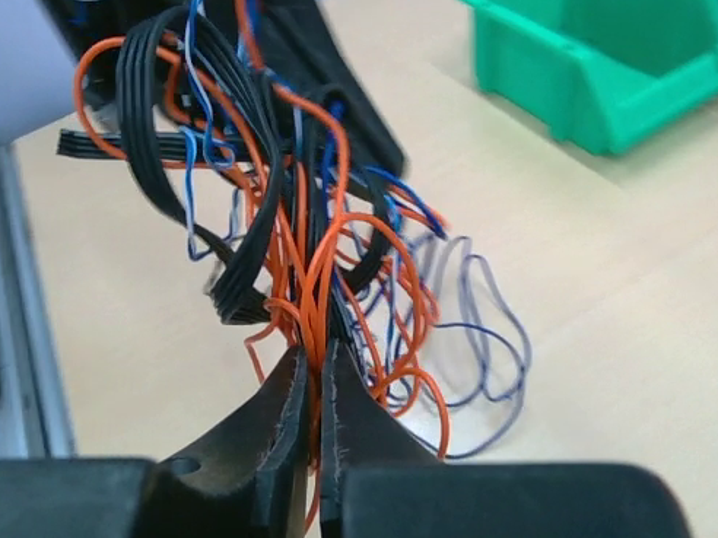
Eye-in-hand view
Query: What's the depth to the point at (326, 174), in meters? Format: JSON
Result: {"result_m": 0.151}
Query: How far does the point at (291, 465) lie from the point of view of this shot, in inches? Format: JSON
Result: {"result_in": 3.0}
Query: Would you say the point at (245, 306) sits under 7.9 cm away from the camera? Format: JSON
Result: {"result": false}
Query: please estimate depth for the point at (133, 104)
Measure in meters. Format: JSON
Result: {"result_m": 0.129}
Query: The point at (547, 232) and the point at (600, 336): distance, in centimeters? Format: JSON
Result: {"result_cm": 8.5}
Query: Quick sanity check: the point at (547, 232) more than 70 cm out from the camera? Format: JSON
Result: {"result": false}
